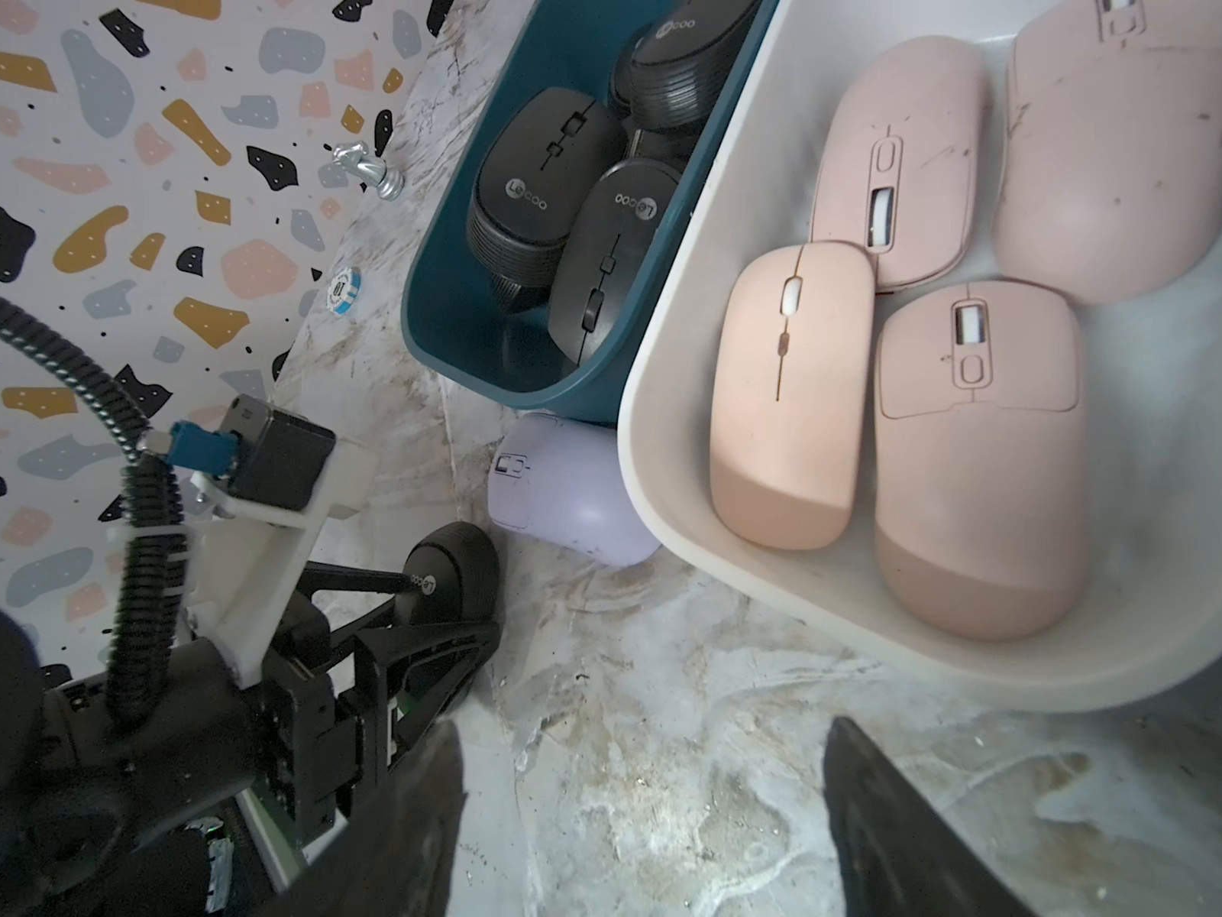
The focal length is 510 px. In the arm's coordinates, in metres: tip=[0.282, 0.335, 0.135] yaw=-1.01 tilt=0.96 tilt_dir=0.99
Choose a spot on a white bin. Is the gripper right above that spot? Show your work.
White bin: pixel (1218, 358)
Spot straight below the gripper: (811, 714)
Error right in the image ≈ 0.128 m
Error up in the image ≈ 0.092 m
Image right, in the arm's axes = (cos(yaw), sin(yaw)) = (cos(-1.01), sin(-1.01)) = (0.532, -0.847)
Image up, in the arm's axes = (-sin(yaw), cos(yaw)) = (0.847, 0.532)
Move = error right · image right + error up · image up = 0.128 · (0.532, -0.847) + 0.092 · (0.847, 0.532) = (0.146, -0.059) m
New position = tip + move = (0.282, 0.335) + (0.146, -0.059) = (0.428, 0.276) m
Length of the move = √(0.146² + (-0.059)²) = 0.157 m
Lined up (within 0.02 m)? 0.157 ≥ 0.02, so no
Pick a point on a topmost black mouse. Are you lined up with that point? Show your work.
Topmost black mouse: pixel (683, 59)
Spot straight below the gripper: (811, 714)
Error right in the image ≈ -0.008 m
Error up in the image ≈ 0.240 m
Image right, in the arm's axes = (cos(yaw), sin(yaw)) = (cos(-1.01), sin(-1.01)) = (0.532, -0.847)
Image up, in the arm's axes = (-sin(yaw), cos(yaw)) = (0.847, 0.532)
Move = error right · image right + error up · image up = -0.008 · (0.532, -0.847) + 0.240 · (0.847, 0.532) = (0.199, 0.134) m
New position = tip + move = (0.282, 0.335) + (0.199, 0.134) = (0.481, 0.469) m
Length of the move = √(0.199² + 0.134²) = 0.240 m
Lined up (within 0.02 m)? 0.240 ≥ 0.02, so no
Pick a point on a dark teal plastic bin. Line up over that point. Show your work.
Dark teal plastic bin: pixel (496, 351)
Spot straight below the gripper: (811, 714)
Error right in the image ≈ -0.166 m
Error up in the image ≈ 0.185 m
Image right, in the arm's axes = (cos(yaw), sin(yaw)) = (cos(-1.01), sin(-1.01)) = (0.532, -0.847)
Image up, in the arm's axes = (-sin(yaw), cos(yaw)) = (0.847, 0.532)
Move = error right · image right + error up · image up = -0.166 · (0.532, -0.847) + 0.185 · (0.847, 0.532) = (0.068, 0.239) m
New position = tip + move = (0.282, 0.335) + (0.068, 0.239) = (0.350, 0.574) m
Length of the move = √(0.068² + 0.239²) = 0.248 m
Lined up to begin with (within 0.02 m)? 0.248 ≥ 0.02, so no
